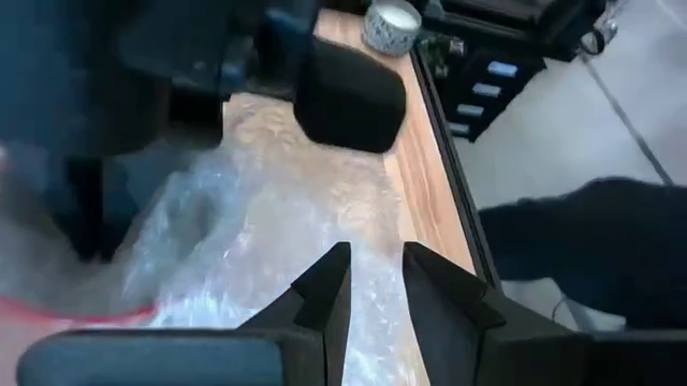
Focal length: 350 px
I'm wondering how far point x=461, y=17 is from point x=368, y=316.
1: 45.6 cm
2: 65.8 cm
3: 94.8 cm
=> 1
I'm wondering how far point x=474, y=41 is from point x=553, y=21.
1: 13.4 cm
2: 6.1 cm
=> 1
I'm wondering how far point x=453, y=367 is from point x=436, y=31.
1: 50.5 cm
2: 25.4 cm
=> 1
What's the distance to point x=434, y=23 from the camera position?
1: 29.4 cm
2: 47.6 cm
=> 2
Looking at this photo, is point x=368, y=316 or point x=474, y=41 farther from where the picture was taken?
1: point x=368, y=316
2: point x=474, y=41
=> 2
